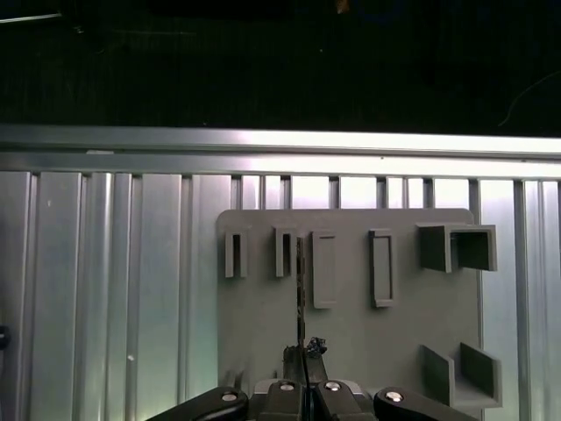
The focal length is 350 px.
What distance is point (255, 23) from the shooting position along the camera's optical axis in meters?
1.094

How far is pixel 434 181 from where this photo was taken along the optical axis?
289 millimetres

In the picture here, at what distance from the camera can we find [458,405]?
23.5 cm

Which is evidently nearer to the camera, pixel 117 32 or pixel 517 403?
pixel 517 403

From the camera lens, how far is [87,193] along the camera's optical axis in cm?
27.3

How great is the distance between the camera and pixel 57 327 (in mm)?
266

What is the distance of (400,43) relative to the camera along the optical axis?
1.122 meters

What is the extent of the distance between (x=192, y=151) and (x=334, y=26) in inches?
40.49

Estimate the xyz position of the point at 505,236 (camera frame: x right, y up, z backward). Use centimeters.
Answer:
(19.0, -1.8, -29.0)

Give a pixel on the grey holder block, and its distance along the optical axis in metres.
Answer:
(351,352), 0.272 metres

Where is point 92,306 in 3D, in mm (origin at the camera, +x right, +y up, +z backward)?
(-145, -71, -268)

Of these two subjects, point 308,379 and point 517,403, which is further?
point 517,403

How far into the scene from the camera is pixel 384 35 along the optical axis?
44.09 inches

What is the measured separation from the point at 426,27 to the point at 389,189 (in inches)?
43.56

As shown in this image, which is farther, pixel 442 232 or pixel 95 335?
pixel 95 335

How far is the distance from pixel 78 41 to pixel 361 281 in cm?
118.7

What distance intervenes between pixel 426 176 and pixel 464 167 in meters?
0.034

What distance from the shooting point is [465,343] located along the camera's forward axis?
27.6 centimetres
